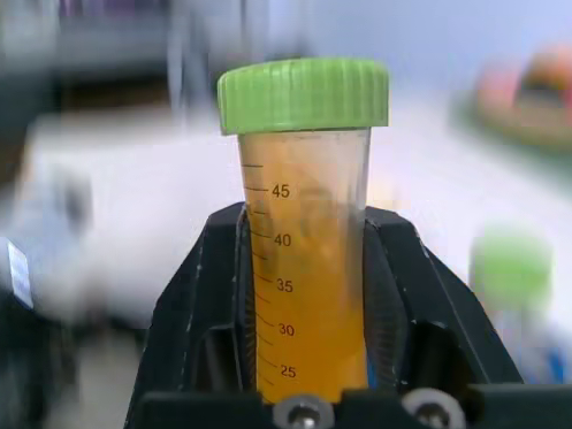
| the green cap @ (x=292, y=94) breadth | 1.1 centimetres. |
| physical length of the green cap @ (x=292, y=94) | 3.1 centimetres. |
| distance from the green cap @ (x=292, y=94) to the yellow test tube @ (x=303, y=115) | 0.4 centimetres. |
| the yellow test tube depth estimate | 7.7 centimetres. |
